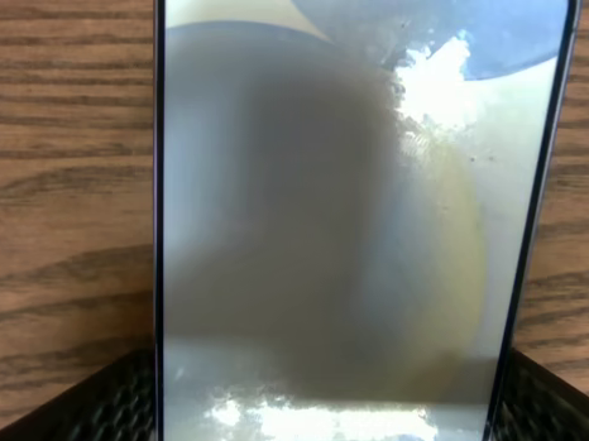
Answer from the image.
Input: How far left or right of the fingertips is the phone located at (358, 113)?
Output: The off-center distance of the phone from the gripper centerline is 0.009m right.
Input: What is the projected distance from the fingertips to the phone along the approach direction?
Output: For the fingertips to be even with the phone, the arm must advance 0.006m.
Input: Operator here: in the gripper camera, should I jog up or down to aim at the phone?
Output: In this camera frame, the fingers aim at the phone once they move up.
